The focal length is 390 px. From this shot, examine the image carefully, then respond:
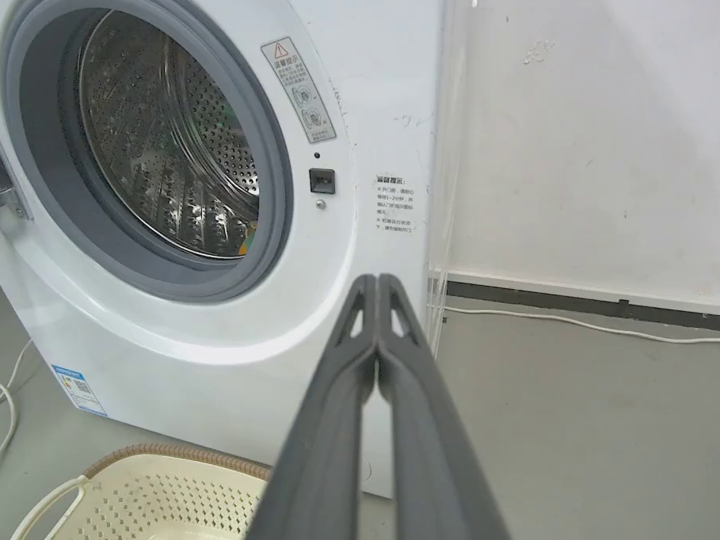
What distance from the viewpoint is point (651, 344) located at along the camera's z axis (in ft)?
2.642

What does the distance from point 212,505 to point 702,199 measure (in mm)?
990

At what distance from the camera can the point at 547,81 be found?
0.693 meters

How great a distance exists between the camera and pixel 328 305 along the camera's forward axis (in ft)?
1.310

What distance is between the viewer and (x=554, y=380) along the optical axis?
74.6cm

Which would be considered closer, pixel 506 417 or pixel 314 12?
pixel 314 12

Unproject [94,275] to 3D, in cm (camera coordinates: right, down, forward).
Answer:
(-35.1, 0.6, 51.1)

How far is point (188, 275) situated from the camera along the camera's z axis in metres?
0.495

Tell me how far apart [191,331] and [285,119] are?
319mm

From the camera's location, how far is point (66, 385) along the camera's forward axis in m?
0.663

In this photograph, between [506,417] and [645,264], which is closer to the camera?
[506,417]

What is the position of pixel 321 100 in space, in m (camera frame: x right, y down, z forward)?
(-0.031, -0.136, 0.305)

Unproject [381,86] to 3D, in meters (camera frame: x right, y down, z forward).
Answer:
(0.015, -0.130, 0.270)

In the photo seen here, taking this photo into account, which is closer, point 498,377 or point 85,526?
point 85,526

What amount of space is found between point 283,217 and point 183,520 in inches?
18.49

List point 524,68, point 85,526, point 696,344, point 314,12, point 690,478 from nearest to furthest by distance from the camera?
point 314,12 < point 85,526 < point 690,478 < point 524,68 < point 696,344

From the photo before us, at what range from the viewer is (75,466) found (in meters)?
0.640

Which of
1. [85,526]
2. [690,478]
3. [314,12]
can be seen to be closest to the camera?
[314,12]

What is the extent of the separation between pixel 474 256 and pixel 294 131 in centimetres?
66.8

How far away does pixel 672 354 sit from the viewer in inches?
30.76

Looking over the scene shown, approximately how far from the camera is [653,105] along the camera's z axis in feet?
2.186

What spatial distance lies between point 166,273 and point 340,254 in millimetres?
267

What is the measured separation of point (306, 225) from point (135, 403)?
47.2cm
